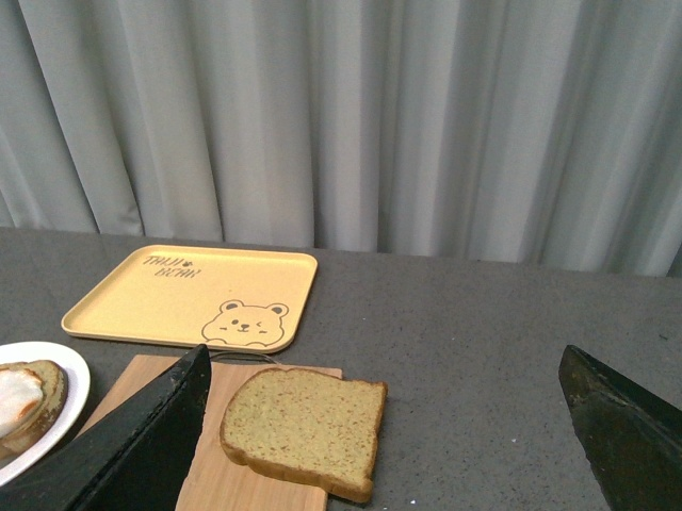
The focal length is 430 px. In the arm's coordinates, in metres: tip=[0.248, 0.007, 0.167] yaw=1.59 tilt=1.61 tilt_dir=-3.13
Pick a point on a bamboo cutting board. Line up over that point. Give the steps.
Bamboo cutting board: at (221, 484)
Going straight down, the gripper lands: below the image
Offset right in the image ≈ -0.117 m
Offset up in the image ≈ 0.146 m
Image right, in the arm's axes = (cos(yaw), sin(yaw)) = (cos(1.59), sin(1.59)) = (-0.019, 1.000)
Image up, in the arm's axes = (-sin(yaw), cos(yaw)) = (-1.000, -0.019)
Move = offset right × image right + offset up × image up = -0.117 × (-0.019, 1.000) + 0.146 × (-1.000, -0.019) = (-0.144, -0.120) m
Goal = tip + move = (0.248, 0.007) + (-0.144, -0.120) = (0.104, -0.113) m
Length of the move = √((-0.144)² + (-0.120)²) = 0.187 m
Lined up to begin with (within 0.02 m)? 0.187 ≥ 0.02, so no
